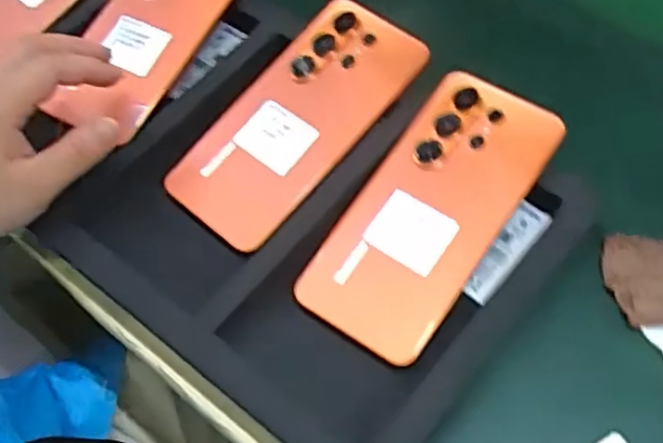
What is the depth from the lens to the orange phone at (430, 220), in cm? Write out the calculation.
Opposite edges: (508, 91), (344, 335)
True size across the view ≈ 16.5 cm
Size in pixels = √((508 - 344)² + (335 - 91)²) = 294 px
Focal length ≈ 670 px
Distance = focal length · true size / size in pixels = 670 · 16.5 / 294 = 37.6 cm
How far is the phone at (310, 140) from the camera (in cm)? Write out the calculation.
Opposite edges: (390, 23), (202, 225)
True size across the view ≈ 16.9 cm
Size in pixels = √((390 - 202)² + (225 - 23)²) = 276 px
Distance = focal length · true size / size in pixels = 670 · 16.9 / 276 = 41.0 cm
